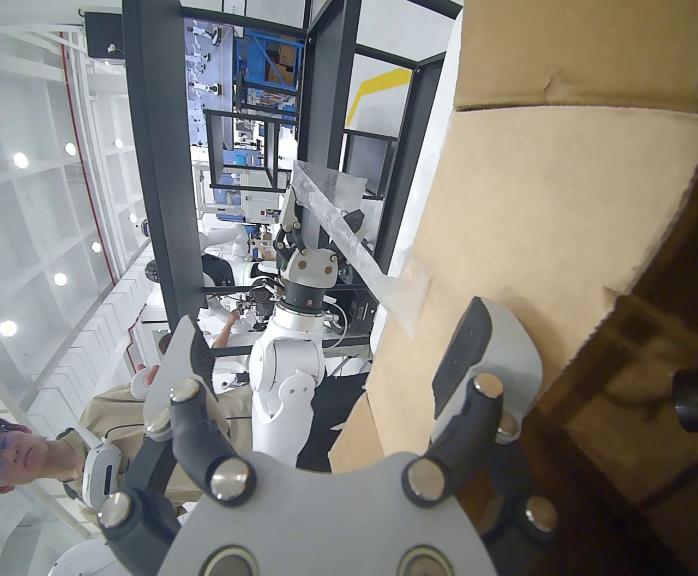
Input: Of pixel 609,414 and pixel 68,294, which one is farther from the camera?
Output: pixel 68,294
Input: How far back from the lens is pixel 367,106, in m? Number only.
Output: 1.83
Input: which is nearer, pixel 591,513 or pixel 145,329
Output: pixel 591,513
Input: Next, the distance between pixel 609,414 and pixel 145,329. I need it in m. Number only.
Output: 5.37
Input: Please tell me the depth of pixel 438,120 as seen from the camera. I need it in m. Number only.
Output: 0.37
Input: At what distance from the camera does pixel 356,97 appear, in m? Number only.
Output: 1.98
